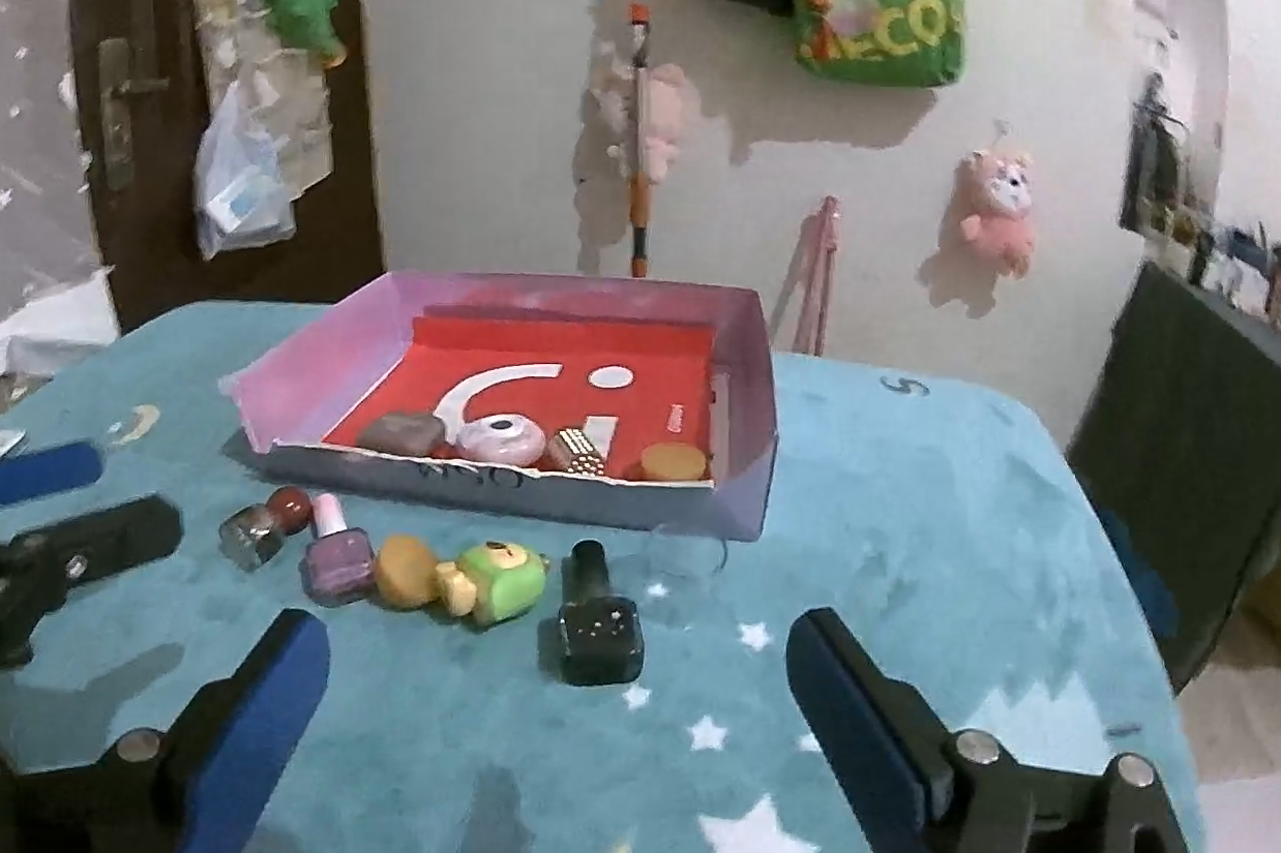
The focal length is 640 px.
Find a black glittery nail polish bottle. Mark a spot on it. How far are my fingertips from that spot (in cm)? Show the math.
Where the fingertips would meet: pixel (561, 617), depth: about 12.9 cm
Black glittery nail polish bottle: pixel (601, 626), depth: about 25.7 cm
Forward = object depth - fingertip depth = 25.7 - 12.9 = 12.8 cm
Right of the fingertips: about 1.8 cm
Down from the fingertips: about 4.0 cm
Straight-line distance = sqrt(forward^2 + right^2 + down^2) = sqrt(12.8^2 + 1.8^2 + 4.0^2) = 13.5 cm
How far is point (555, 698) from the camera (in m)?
0.247
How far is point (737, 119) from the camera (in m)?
1.127
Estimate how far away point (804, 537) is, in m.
0.325
